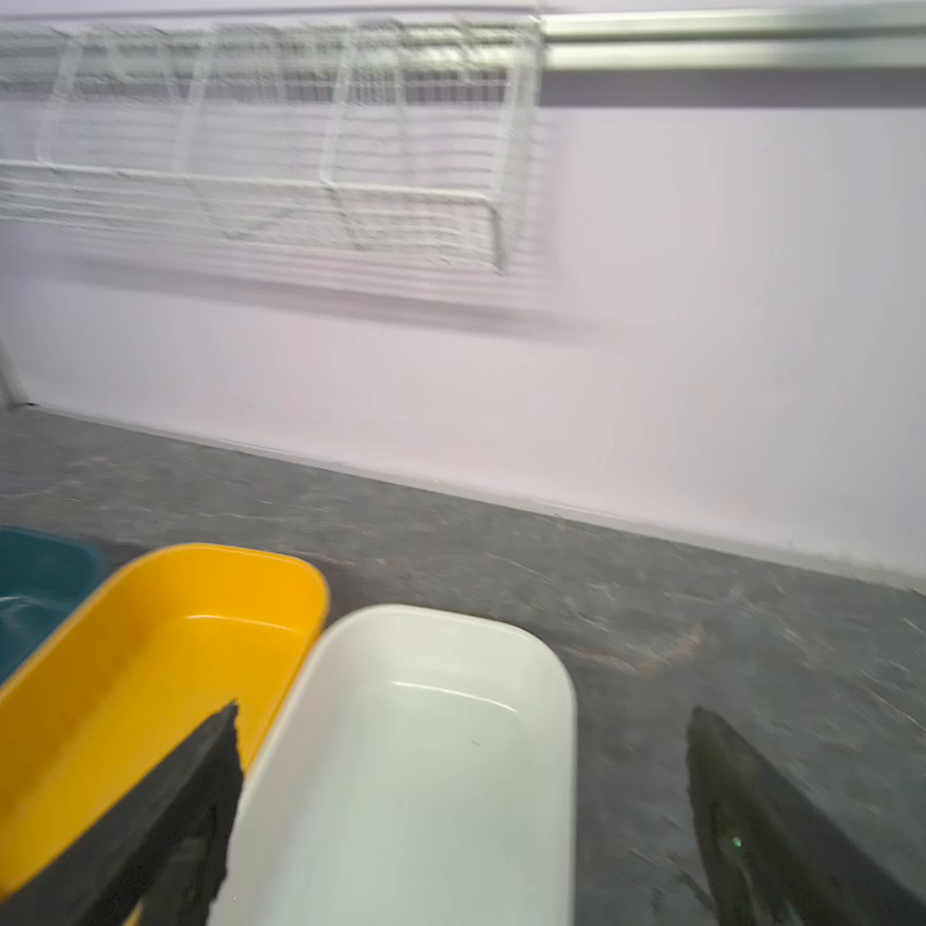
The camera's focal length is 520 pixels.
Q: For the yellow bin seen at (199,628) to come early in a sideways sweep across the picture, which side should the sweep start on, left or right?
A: left
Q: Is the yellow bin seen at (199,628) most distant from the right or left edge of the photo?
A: right
